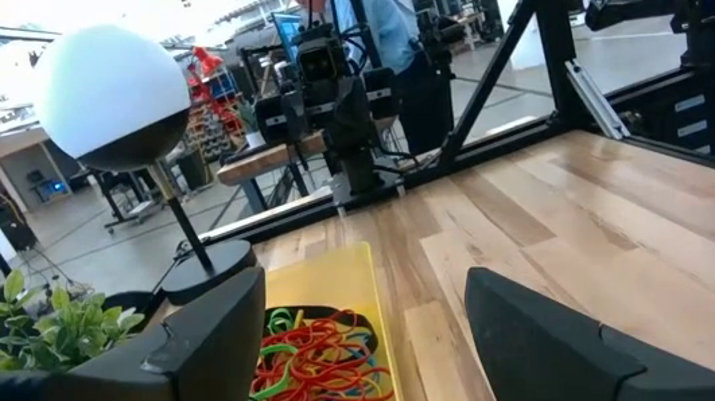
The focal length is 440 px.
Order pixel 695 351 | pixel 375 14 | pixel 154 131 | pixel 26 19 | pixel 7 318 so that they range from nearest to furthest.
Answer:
pixel 695 351 → pixel 7 318 → pixel 154 131 → pixel 375 14 → pixel 26 19

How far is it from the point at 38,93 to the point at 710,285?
0.707 m

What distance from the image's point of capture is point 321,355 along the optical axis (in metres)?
0.370

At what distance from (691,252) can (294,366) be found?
336mm

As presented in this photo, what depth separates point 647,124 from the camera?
2.374 ft

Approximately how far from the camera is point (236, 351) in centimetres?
7.9

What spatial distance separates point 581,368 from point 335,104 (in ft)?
1.780

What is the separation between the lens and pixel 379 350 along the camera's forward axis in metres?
0.382

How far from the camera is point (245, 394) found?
8.7 centimetres

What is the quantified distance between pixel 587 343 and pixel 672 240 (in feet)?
1.303

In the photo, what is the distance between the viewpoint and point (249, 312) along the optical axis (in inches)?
3.41

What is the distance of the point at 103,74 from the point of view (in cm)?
53.3

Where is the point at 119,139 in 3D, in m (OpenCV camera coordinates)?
(-0.305, -0.078, 0.543)

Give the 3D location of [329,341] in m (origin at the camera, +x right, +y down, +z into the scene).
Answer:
(-0.025, 0.123, 0.377)

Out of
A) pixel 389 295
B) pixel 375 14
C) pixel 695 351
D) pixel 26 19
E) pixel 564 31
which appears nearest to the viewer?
pixel 695 351

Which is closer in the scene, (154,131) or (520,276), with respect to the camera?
(520,276)

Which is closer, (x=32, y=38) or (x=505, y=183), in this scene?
(x=505, y=183)

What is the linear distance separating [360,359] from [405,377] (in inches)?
1.51

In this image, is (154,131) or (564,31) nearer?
(154,131)

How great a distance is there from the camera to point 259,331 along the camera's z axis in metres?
0.095

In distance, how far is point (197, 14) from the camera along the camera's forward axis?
14.370ft

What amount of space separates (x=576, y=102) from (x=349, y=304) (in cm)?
51.1

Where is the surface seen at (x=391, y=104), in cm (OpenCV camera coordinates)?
(4.4, -12.9, 59.5)
